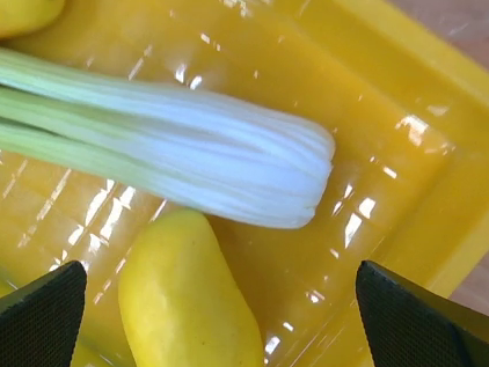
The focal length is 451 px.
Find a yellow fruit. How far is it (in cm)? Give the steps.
Location: (189, 343)
Opposite edges: (133, 358), (246, 303)
Span in the image = √((246 - 133)² + (358 - 303)²) = 126 px
Real span ≈ 6.0 cm
Distance from the camera = focal length × real span / span in the image = 451 × 6.0 / 126 = 21.5 cm
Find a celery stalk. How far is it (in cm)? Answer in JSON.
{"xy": [148, 139], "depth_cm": 21.8}
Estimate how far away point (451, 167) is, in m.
0.230
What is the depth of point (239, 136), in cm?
21.1
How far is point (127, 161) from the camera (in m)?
0.224
